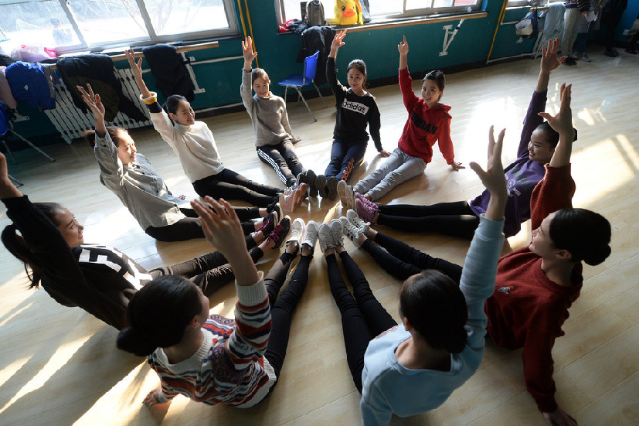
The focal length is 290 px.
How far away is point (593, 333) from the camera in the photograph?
4.51 feet

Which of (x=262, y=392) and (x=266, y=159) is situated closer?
(x=262, y=392)

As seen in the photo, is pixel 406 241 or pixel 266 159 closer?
pixel 406 241

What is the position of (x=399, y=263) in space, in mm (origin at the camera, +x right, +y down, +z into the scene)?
(453, 287, 1625)

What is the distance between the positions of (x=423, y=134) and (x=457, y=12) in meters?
3.78

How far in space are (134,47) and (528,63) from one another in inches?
248

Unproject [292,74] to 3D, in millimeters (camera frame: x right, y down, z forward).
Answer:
(-375, -1939, 4132)

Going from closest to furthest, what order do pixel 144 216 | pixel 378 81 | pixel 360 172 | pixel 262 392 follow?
pixel 262 392
pixel 144 216
pixel 360 172
pixel 378 81

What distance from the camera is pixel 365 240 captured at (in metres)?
1.81

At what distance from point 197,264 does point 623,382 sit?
2126 mm

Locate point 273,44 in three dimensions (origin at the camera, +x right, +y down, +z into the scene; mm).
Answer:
(-592, -2198, 3861)

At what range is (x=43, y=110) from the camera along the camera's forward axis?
3.44 meters

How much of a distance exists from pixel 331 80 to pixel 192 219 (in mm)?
1642

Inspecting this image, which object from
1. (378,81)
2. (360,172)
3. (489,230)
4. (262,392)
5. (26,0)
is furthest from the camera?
(378,81)

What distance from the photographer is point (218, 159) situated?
2395 mm

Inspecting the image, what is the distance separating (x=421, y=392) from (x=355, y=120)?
2.28 m

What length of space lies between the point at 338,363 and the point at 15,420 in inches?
56.1

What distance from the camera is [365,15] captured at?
13.7 feet

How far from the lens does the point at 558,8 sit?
476 cm

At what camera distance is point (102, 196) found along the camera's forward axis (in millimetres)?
2707

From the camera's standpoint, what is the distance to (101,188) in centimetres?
283

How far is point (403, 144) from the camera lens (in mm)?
2474

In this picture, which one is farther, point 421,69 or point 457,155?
point 421,69
